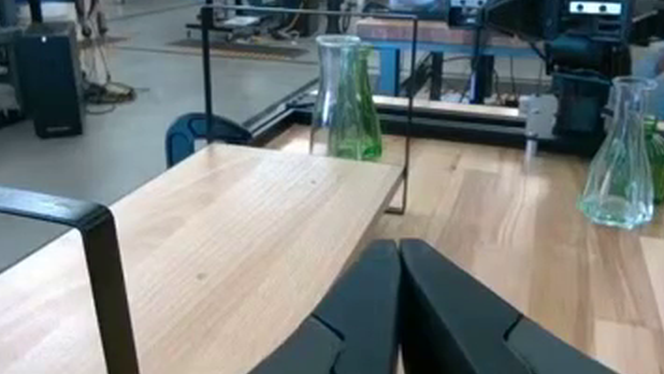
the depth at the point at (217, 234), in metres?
Around 0.432 m.
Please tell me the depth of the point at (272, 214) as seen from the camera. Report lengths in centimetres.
About 46.2 cm from the camera.
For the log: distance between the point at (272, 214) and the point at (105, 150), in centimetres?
Best guess: 301.5 cm.
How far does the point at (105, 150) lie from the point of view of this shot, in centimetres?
About 323.8 cm.
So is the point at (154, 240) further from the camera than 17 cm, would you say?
Yes
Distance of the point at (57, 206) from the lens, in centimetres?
16.0 cm from the camera.
